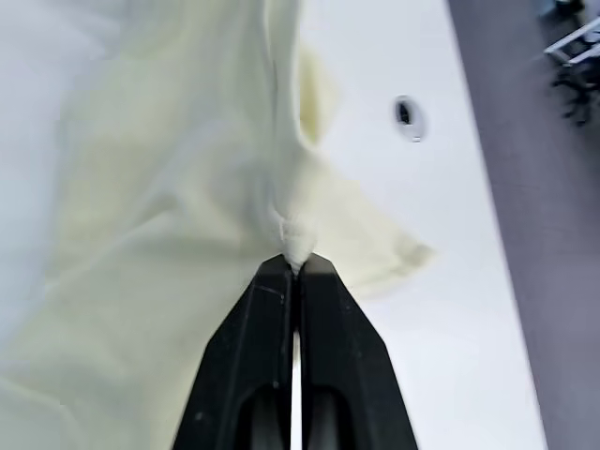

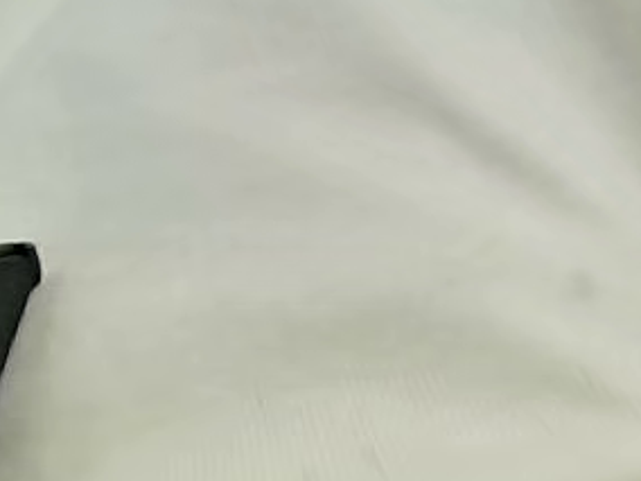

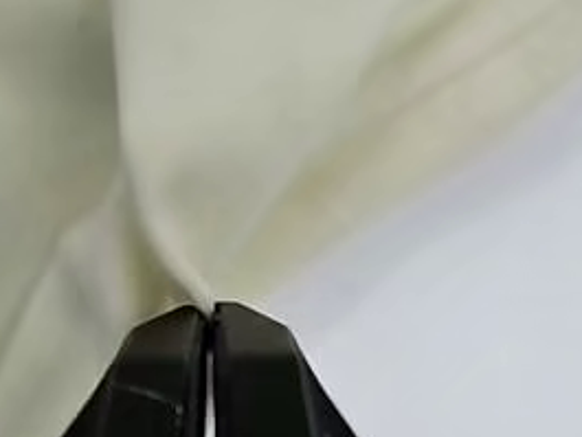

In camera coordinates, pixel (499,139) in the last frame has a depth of 13.3 centimeters.
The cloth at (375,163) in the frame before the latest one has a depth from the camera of 10.0 centimeters.
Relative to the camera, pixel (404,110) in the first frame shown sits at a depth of 35.1 centimeters.
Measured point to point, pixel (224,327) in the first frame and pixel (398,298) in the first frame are 24.1 centimeters apart.
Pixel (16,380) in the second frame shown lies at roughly 9.2 centimeters from the camera.
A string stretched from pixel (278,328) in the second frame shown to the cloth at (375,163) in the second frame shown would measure 2.9 centimeters.
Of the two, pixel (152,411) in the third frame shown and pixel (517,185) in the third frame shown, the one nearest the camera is pixel (152,411) in the third frame shown.
